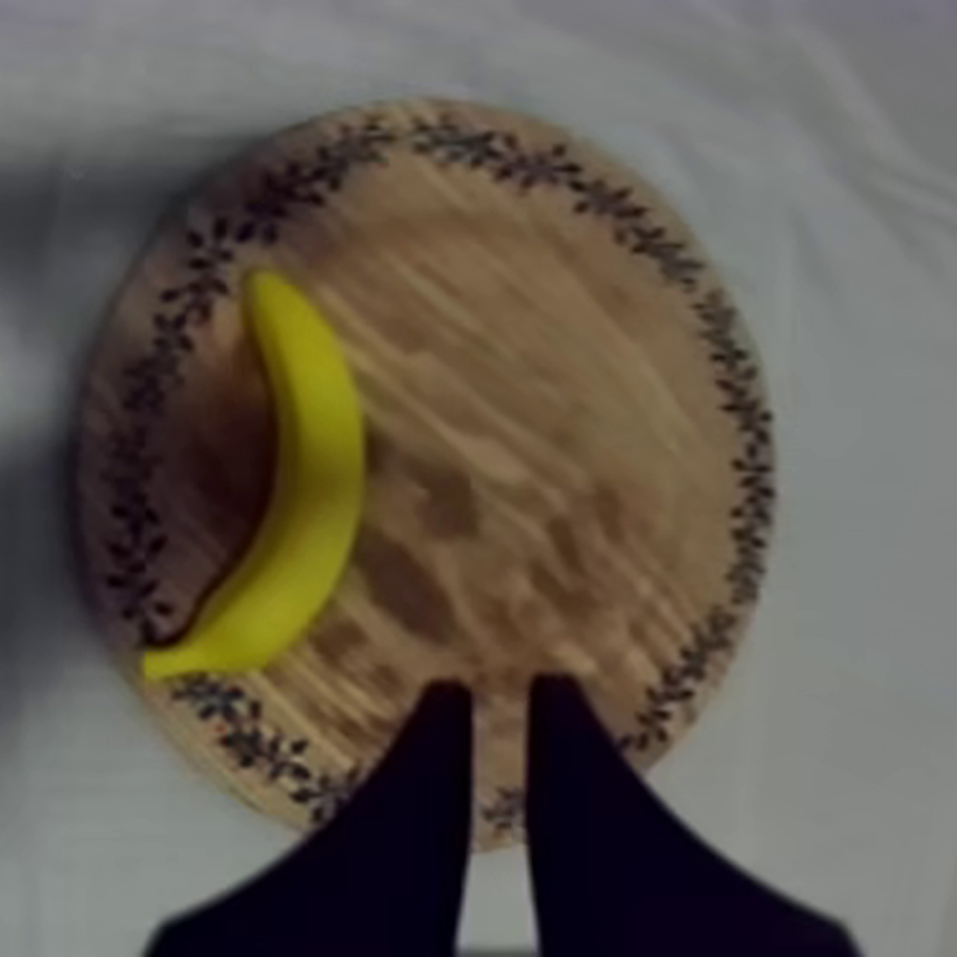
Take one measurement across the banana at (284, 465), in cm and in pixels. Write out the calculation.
True size: about 12.5 cm
Edge pixels: (227, 673), (325, 320)
Size in the image = sqrt((325 - 227)^2 + (673 - 320)^2) = 366 px
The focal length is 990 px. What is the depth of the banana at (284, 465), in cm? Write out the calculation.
Distance from the camera = focal length * true size / size in the image = 990 * 12.5 / 366 = 33.8 cm
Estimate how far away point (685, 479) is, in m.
0.434
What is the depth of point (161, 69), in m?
0.321
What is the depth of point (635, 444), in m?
0.423
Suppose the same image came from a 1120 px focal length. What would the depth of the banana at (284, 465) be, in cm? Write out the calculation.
Distance from the camera = focal length * true size / size in the image = 1120 * 12.5 / 366 = 38.3 cm
